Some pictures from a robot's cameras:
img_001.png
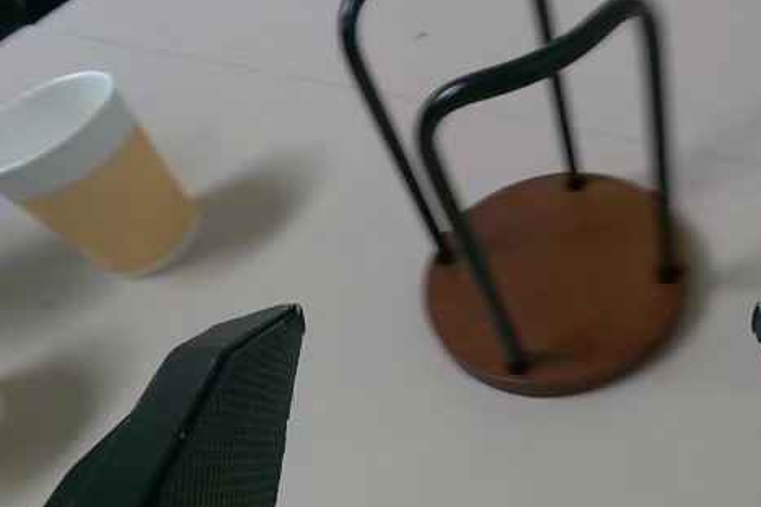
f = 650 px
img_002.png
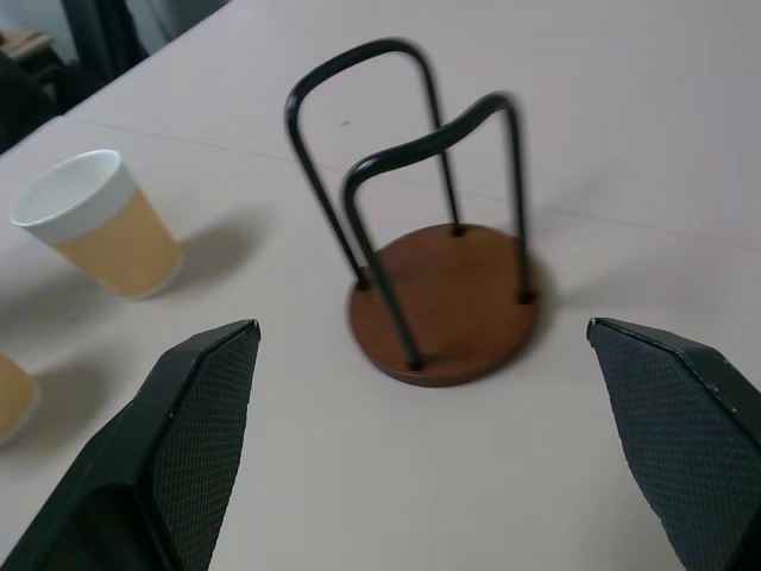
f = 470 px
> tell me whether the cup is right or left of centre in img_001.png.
Left.
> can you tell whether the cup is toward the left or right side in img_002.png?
Left.
